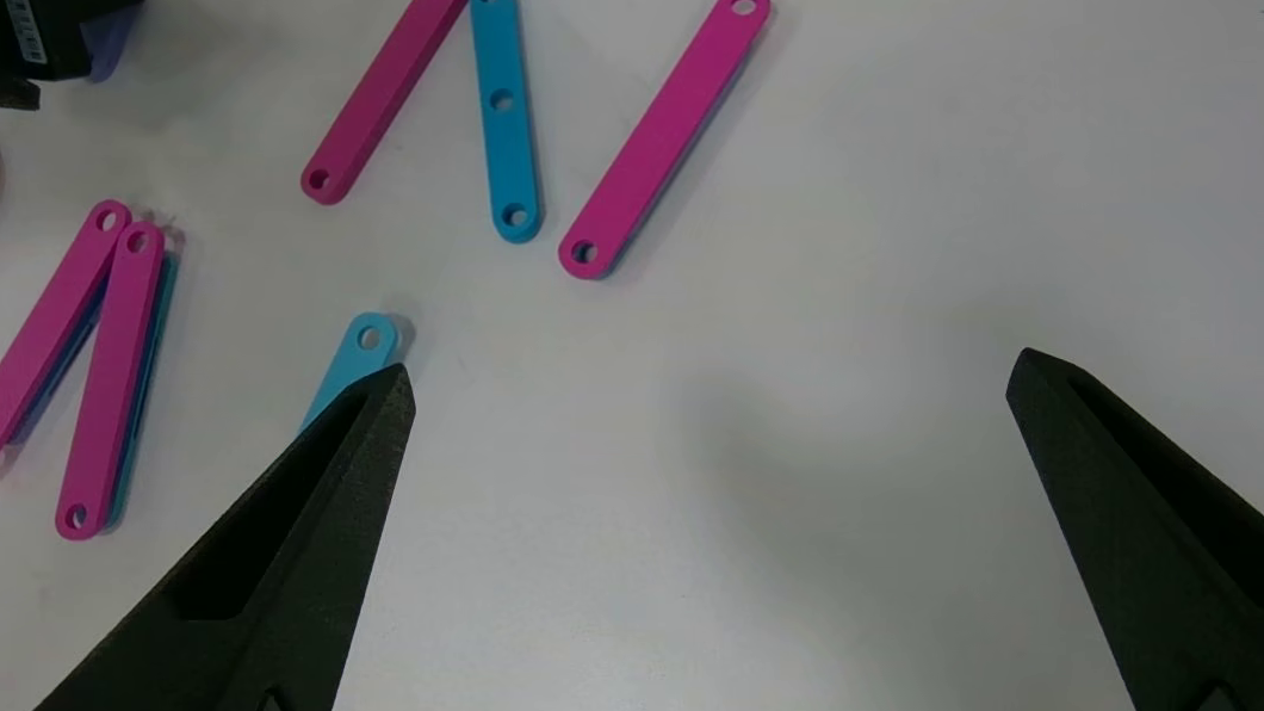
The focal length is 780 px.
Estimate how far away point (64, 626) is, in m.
0.298
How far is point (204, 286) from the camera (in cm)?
31.9
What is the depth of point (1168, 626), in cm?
8.5
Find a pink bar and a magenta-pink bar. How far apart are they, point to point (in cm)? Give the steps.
Pink bar: pixel (92, 470), depth ≈ 29.7 cm
Magenta-pink bar: pixel (55, 317), depth ≈ 31.4 cm
Difference across the image ≈ 6.7 cm
Depth difference = 31.4 - 29.7 = 1.7 cm
Total distance = sqrt(difference across the image^2 + depth difference^2) = sqrt(6.7^2 + 1.7^2) = 6.9 cm
